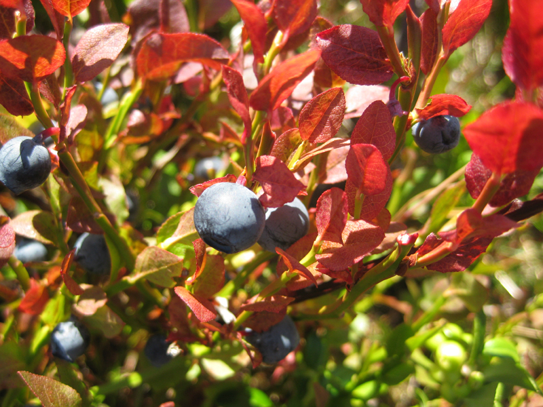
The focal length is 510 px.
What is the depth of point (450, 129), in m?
0.07
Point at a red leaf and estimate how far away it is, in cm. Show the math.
Position in the image: (177, 53)
Endpoints: (136, 60), (223, 47)
Span in the image = √((223 − 136)² + (60 − 47)²) = 88 px
Physical span ≈ 1.3 cm
Depth = focal length × physical span ÷ span in the image = 510 × 1.3 ÷ 88 = 7.5 cm
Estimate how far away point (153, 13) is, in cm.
9.3
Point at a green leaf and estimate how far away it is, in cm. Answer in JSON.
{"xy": [157, 266], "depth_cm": 6.6}
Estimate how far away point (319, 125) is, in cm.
5.7
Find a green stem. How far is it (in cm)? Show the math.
Position in the image: (96, 208)
Endpoints: (60, 151), (133, 269)
Span in the image = √((133 − 60)² + (269 − 151)²) = 139 px
Physical span ≈ 1.8 cm
Depth = focal length × physical span ÷ span in the image = 510 × 1.8 ÷ 139 = 6.6 cm
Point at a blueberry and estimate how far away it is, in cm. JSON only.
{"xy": [229, 217], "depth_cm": 5.3}
